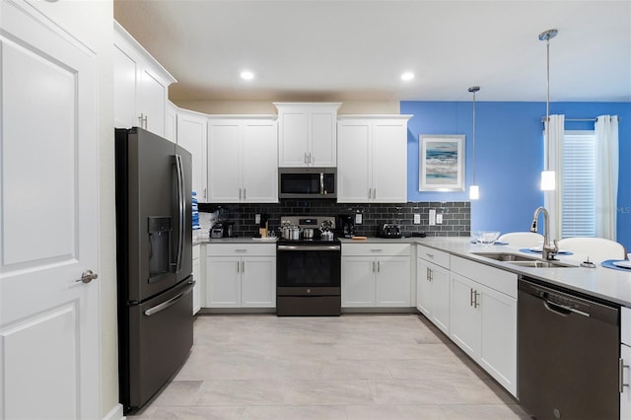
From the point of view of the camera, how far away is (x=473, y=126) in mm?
4207

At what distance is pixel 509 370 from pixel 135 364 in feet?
7.60

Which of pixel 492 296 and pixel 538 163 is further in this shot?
pixel 538 163

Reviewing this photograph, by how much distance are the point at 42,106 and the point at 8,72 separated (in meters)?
0.17

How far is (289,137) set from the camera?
12.6ft

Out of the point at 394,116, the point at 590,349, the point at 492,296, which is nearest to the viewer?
the point at 590,349

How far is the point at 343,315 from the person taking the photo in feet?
12.0

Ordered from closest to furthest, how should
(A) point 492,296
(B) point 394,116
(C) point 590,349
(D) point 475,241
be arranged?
1. (C) point 590,349
2. (A) point 492,296
3. (D) point 475,241
4. (B) point 394,116

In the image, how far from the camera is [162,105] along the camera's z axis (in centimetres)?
257

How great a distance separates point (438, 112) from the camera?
13.8ft

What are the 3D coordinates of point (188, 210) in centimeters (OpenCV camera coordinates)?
(-104, 0, 247)

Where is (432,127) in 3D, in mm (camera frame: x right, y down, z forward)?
(1631, -1149, 4215)

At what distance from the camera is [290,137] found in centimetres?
385

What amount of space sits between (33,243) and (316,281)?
108 inches

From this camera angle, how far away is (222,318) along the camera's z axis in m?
3.56

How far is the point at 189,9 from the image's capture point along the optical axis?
228 cm

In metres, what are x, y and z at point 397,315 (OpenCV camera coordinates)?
(1.01, 1.29, 3.71)

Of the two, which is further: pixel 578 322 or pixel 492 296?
pixel 492 296

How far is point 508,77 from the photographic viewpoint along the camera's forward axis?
3.45 m

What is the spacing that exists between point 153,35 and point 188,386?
9.43 ft

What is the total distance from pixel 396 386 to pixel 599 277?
143cm

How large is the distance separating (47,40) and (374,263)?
3.34 metres

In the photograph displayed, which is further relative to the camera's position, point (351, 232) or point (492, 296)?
point (351, 232)
